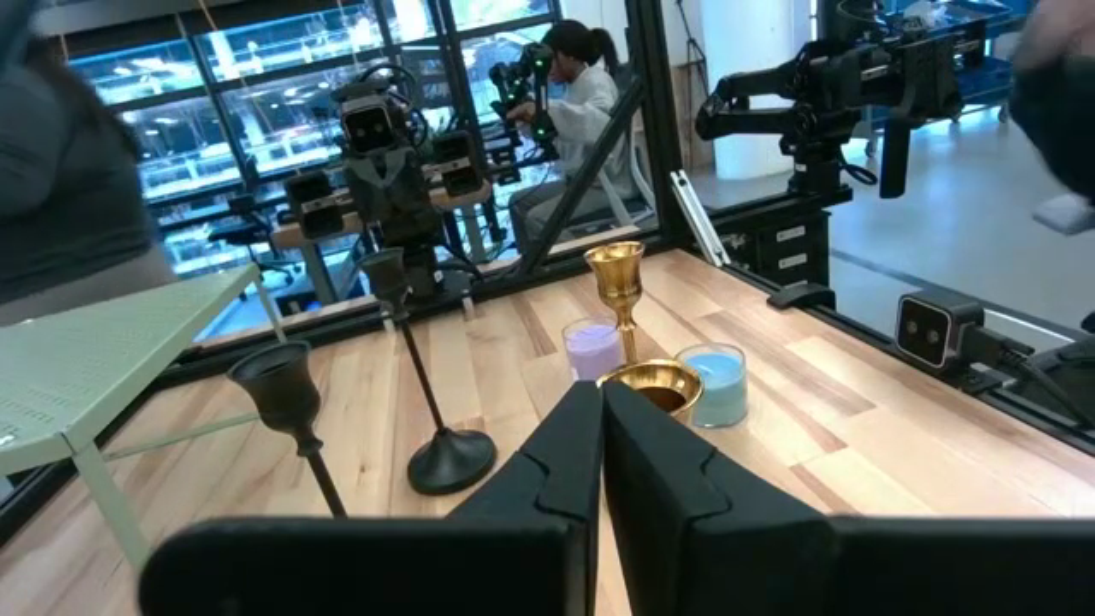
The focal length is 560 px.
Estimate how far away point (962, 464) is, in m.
0.316
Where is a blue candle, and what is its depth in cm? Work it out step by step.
Position in the image: (721, 409)
Edges: (713, 353), (723, 424)
Size in pixels = sqrt((723 - 713)^2 + (424 - 353)^2) = 72 px
Actual size: about 5.2 cm
Depth = focal length * actual size / size in pixels = 560 * 5.2 / 72 = 40.4 cm
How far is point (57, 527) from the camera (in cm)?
46.3
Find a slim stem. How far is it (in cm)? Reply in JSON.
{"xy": [438, 425], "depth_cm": 41.3}
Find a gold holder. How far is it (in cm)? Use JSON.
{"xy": [613, 259], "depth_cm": 28.7}
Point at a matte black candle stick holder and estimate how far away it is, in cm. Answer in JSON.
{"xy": [271, 375], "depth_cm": 21.2}
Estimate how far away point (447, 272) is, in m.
0.767
